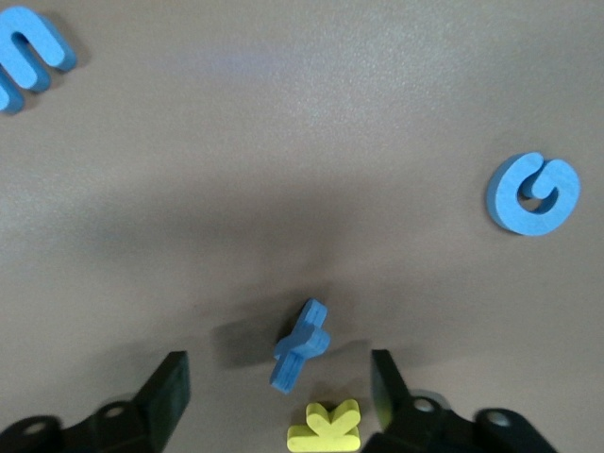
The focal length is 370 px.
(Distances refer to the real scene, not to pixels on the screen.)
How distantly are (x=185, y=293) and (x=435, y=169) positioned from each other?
0.380 ft

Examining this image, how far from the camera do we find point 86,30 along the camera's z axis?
13.5 centimetres

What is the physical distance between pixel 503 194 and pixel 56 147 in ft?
0.579

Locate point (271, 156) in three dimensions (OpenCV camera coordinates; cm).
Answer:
(-1.3, -2.8, 14.4)

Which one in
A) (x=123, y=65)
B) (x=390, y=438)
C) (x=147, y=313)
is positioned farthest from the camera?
(x=147, y=313)

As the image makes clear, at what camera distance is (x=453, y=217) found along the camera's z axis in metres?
0.148

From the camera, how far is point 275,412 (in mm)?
168

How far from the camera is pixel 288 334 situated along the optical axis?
0.159 meters

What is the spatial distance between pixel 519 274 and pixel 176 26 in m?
0.168

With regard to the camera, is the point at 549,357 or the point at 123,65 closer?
the point at 123,65

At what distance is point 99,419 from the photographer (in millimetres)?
104

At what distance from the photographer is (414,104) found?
13.9cm

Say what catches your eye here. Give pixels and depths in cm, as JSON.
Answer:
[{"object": "yellow letter", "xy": [326, 427], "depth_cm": 15.9}]

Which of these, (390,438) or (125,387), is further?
(125,387)

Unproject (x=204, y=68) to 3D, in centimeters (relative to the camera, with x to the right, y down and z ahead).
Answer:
(-3.8, -6.0, 13.7)

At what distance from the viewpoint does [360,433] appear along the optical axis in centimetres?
17.0

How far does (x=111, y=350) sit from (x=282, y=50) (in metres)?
0.147

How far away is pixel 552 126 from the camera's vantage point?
14.0cm
